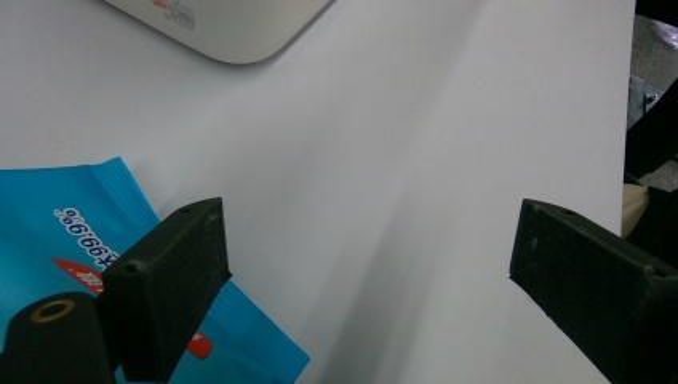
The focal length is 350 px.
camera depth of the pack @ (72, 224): 4.3 inches
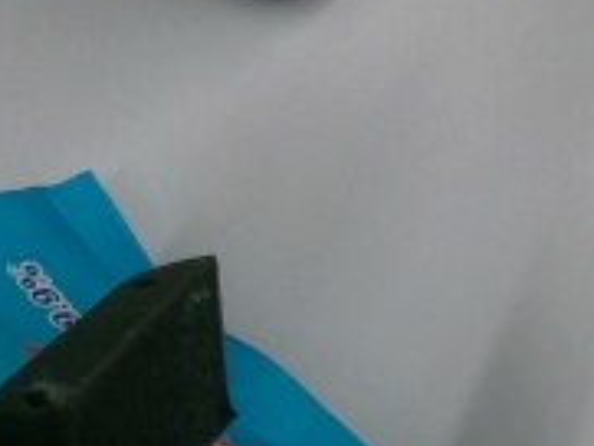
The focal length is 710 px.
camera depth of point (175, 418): 3.3 inches
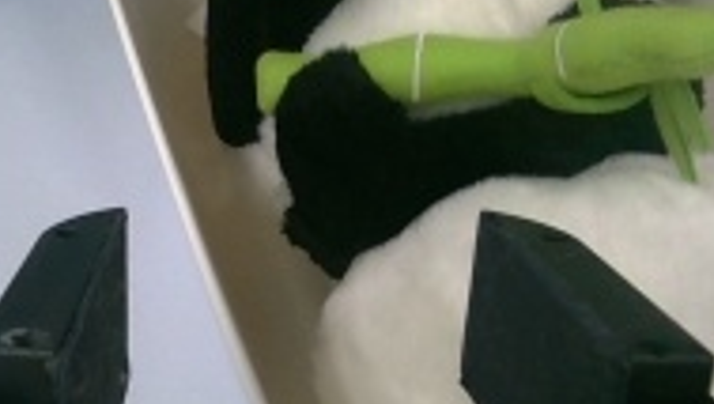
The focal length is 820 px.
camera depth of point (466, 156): 9.1 inches
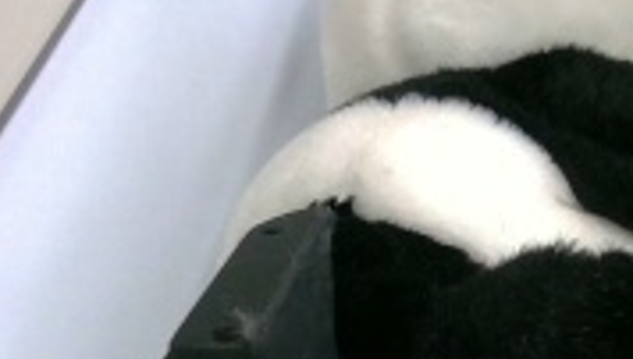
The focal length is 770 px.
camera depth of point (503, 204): 5.2 inches
